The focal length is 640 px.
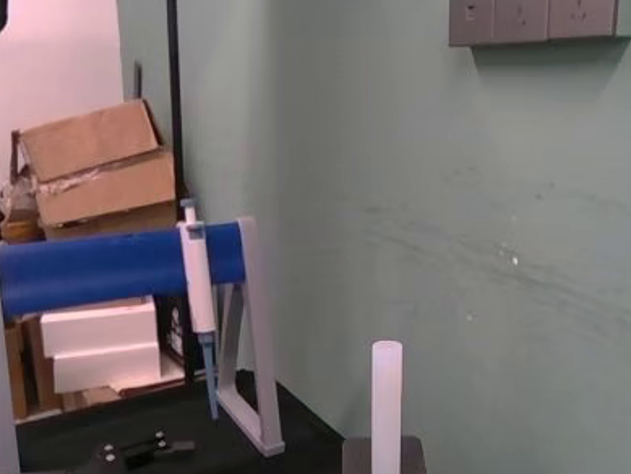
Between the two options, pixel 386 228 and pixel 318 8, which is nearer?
pixel 386 228

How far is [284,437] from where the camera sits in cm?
80.0

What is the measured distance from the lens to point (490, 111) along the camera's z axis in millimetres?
876

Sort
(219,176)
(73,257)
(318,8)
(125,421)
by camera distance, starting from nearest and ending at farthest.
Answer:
1. (73,257)
2. (125,421)
3. (318,8)
4. (219,176)

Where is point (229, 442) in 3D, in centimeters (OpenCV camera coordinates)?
(-10.5, 25.2, 79.2)

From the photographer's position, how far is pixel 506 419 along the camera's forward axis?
92.4 cm

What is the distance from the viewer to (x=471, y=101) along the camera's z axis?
90.6 centimetres

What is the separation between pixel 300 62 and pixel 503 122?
576 mm

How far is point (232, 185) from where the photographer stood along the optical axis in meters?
1.71

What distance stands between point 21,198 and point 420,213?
1.49m

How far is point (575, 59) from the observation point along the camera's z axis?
2.453ft

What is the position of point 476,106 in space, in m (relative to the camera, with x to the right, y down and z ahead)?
(0.229, -0.186, 0.900)

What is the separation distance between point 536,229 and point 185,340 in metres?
0.85

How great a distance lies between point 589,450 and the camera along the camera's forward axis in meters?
0.80

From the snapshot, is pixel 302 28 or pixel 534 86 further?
pixel 302 28

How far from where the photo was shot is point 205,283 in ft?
2.31

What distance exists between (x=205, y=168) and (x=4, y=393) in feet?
4.26

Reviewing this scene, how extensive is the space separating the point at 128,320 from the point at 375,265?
920mm

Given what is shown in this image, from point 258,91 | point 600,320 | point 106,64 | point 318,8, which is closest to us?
point 600,320

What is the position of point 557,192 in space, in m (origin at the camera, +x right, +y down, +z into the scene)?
(0.306, -0.057, 0.796)

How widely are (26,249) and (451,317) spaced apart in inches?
24.74

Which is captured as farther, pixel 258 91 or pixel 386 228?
pixel 258 91

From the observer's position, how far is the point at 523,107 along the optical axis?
826 mm
